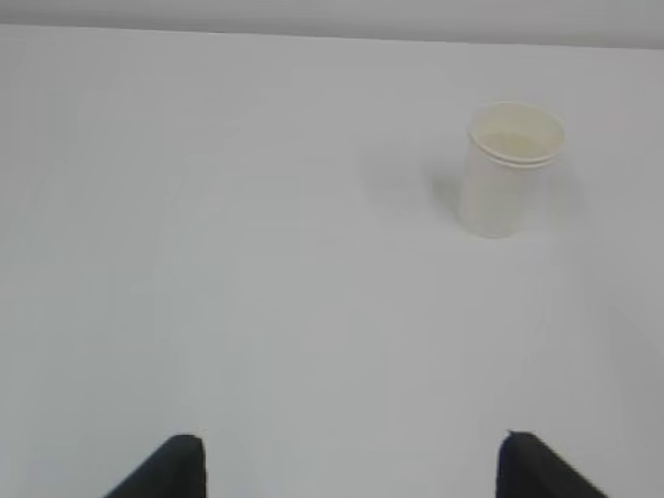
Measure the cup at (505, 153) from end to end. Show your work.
Actual size ≈ 10.2 cm
Opposite edges: (466, 225), (532, 106)
Size in pixels = √((532 − 466)² + (225 − 106)²) = 136 px
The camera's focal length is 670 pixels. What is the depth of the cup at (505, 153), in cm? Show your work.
Distance from the camera = focal length × actual size / size in pixels = 670 × 10.2 / 136 = 50.2 cm
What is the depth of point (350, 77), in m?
0.67
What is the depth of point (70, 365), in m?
0.43
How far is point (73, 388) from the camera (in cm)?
42.1
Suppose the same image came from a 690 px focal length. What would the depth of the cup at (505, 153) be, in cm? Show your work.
Distance from the camera = focal length × actual size / size in pixels = 690 × 10.2 / 136 = 51.7 cm
